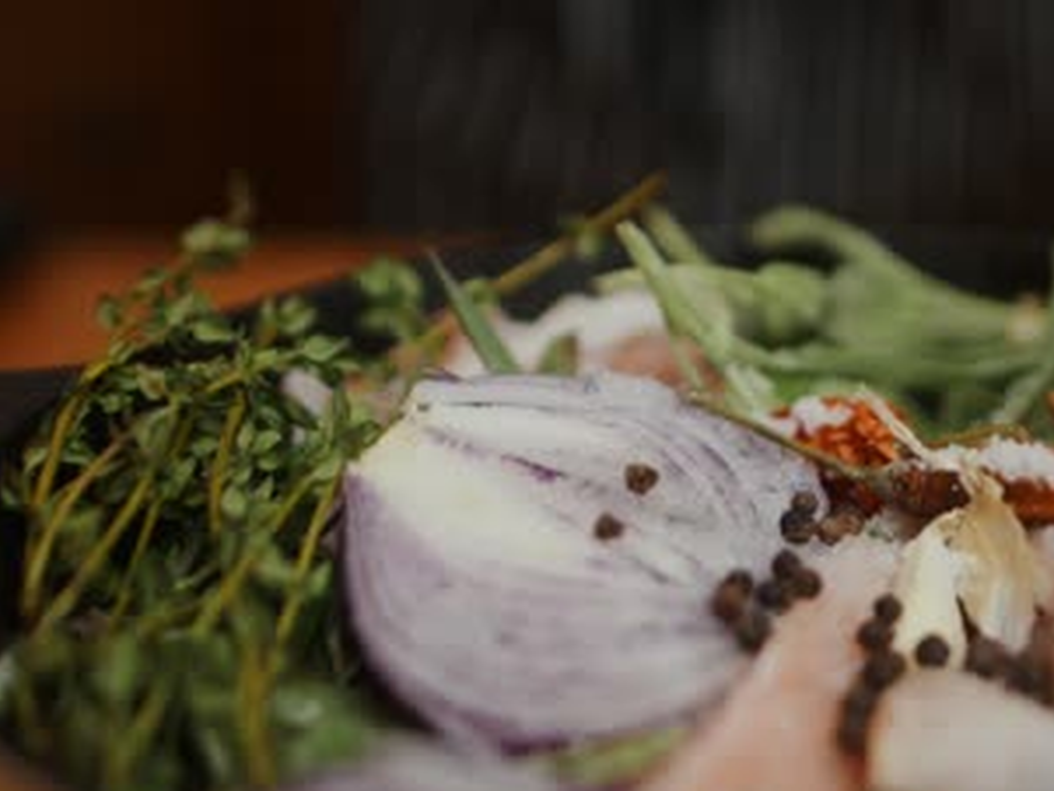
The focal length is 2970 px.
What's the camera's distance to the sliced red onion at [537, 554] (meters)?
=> The sliced red onion at [537, 554] is at a depth of 0.420 meters.
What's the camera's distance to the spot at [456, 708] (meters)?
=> The spot at [456, 708] is at a depth of 0.401 meters.
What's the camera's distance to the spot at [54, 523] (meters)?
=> The spot at [54, 523] is at a depth of 0.418 meters.
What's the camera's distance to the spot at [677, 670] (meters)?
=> The spot at [677, 670] is at a depth of 0.410 meters.
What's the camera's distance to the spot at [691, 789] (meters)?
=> The spot at [691, 789] is at a depth of 0.391 meters.
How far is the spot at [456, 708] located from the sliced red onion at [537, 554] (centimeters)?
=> Between the spot at [456, 708] and the sliced red onion at [537, 554], the distance is 2.9 centimeters.
